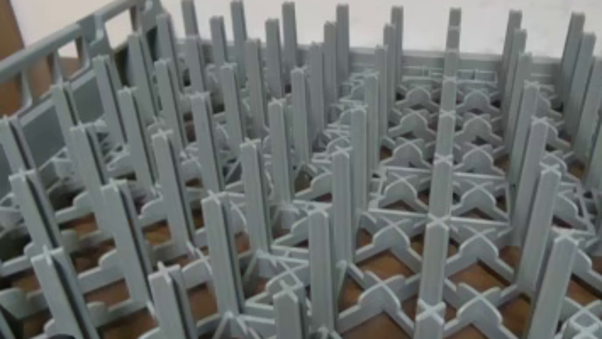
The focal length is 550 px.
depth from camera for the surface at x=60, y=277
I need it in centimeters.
~24.1 cm
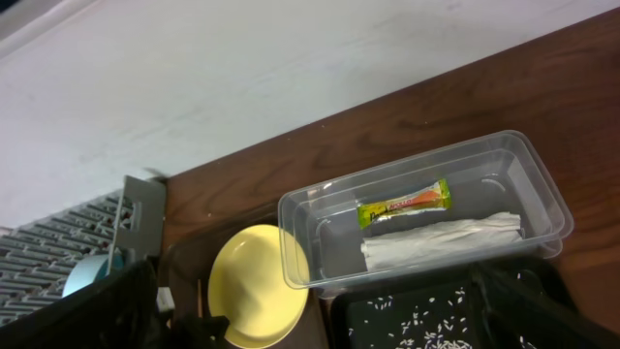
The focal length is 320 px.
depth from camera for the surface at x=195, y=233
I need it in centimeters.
~61.6 cm
